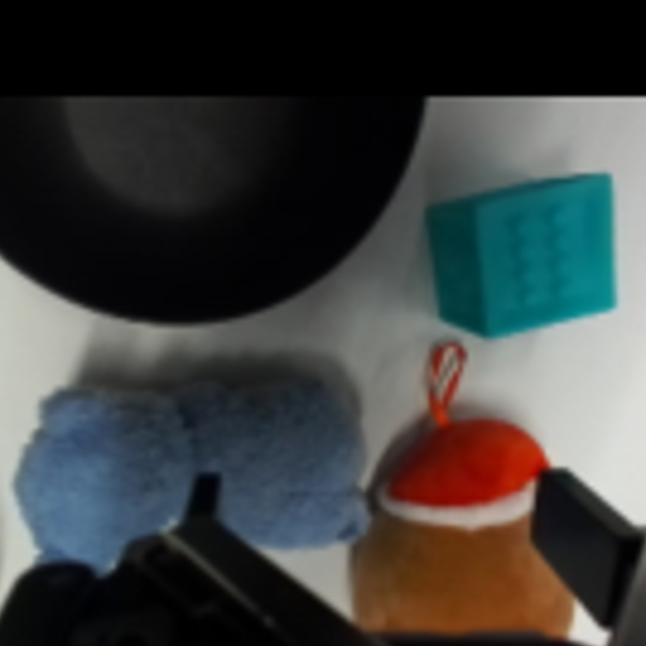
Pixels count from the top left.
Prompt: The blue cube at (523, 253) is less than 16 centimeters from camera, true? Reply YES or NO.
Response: NO

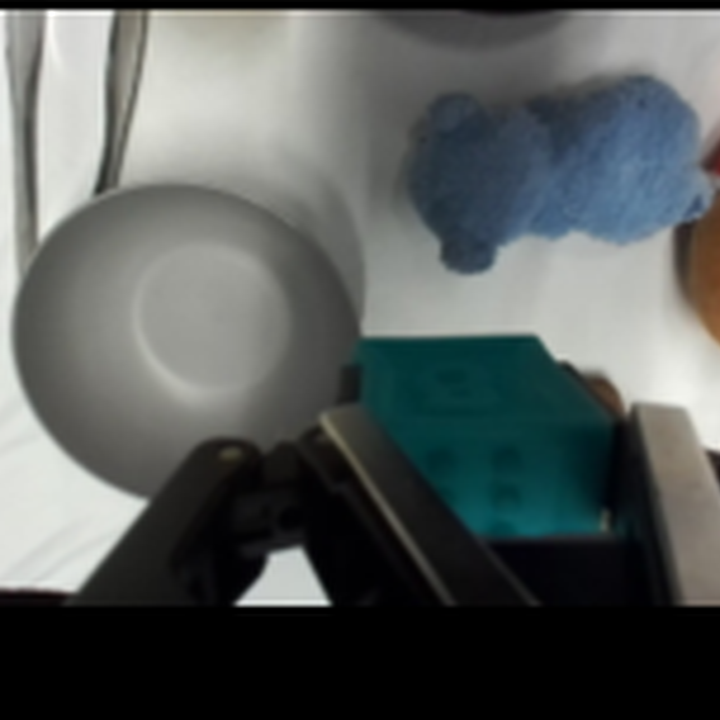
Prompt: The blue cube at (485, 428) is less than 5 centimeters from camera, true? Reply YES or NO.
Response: NO

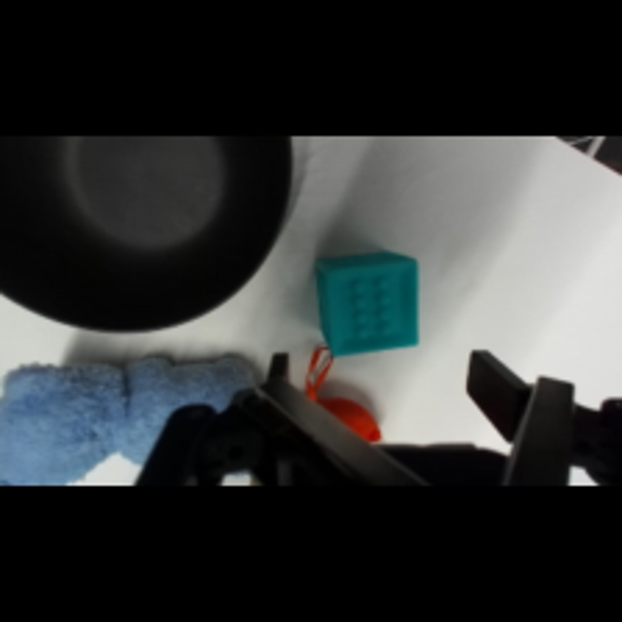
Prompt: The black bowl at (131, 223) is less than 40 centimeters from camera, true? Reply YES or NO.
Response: YES

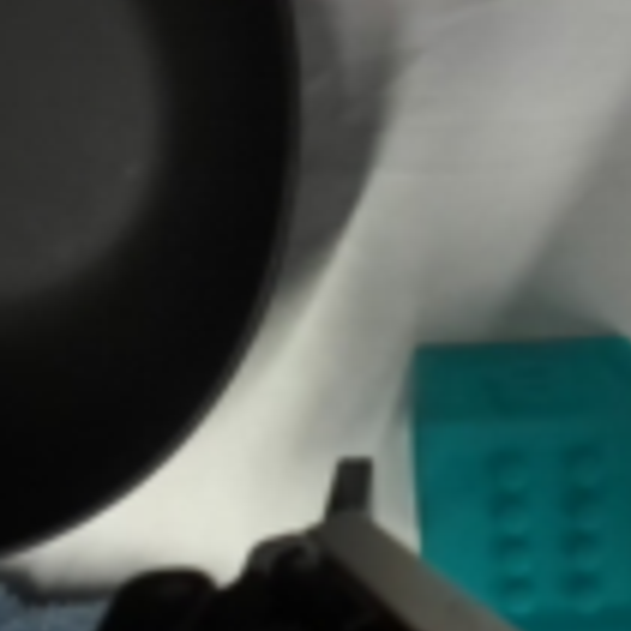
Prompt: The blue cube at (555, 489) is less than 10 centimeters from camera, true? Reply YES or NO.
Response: NO

